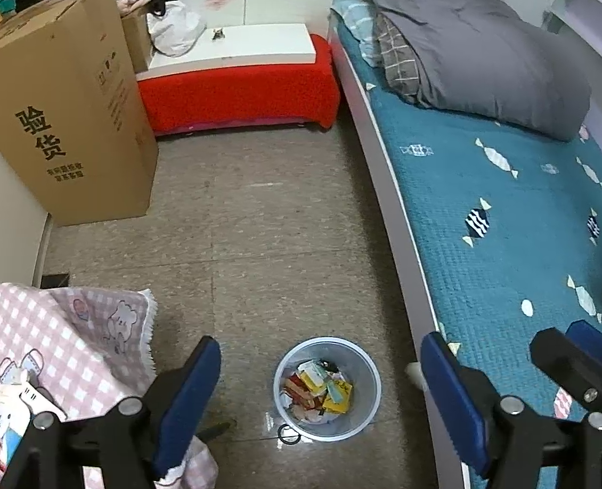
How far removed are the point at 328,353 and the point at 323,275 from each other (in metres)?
0.332

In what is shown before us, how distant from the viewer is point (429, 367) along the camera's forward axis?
0.330 ft

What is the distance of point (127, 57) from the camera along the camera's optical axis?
2.769 ft

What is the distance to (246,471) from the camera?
30.69 inches

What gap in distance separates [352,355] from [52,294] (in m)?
0.650

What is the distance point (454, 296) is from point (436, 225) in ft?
0.574

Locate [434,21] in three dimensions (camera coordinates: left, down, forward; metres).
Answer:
(-0.405, -0.707, 0.790)

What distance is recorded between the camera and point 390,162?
0.823 meters

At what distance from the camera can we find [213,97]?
3.730 feet

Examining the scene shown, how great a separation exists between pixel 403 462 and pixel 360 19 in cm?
157.2

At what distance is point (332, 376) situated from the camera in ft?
2.787

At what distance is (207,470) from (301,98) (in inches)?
48.74

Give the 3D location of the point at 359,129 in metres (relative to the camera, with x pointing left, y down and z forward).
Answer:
(-0.192, -0.387, 1.044)

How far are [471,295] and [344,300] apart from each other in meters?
0.483

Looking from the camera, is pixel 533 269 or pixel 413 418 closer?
pixel 533 269

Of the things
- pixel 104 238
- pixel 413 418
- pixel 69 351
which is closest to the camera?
pixel 69 351

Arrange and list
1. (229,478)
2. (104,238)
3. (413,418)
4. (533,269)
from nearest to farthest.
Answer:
(533,269) < (229,478) < (413,418) < (104,238)

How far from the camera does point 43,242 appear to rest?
1023mm

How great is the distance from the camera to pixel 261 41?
43.58 inches

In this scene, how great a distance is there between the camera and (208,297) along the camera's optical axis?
3.376 ft

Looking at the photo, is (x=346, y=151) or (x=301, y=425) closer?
(x=301, y=425)

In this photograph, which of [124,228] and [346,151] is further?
[346,151]

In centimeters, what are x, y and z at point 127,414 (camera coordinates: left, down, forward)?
(4.6, 4.4, 6.9)
